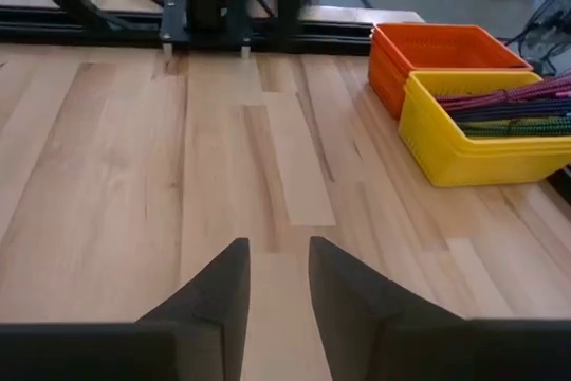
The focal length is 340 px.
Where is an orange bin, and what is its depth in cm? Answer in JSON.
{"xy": [433, 53], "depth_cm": 46.0}
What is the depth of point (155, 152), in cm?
34.2
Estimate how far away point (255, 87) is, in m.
0.435
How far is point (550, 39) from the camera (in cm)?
230.8
